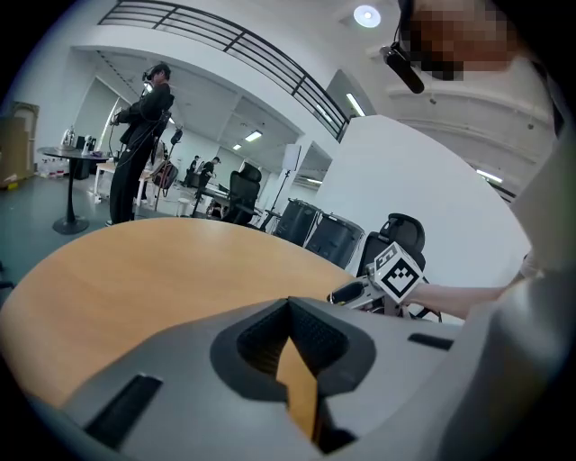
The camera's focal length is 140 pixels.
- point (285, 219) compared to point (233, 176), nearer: point (233, 176)
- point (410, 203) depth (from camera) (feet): 5.6
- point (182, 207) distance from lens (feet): 8.2
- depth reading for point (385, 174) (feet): 6.8
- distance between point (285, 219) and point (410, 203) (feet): 7.1
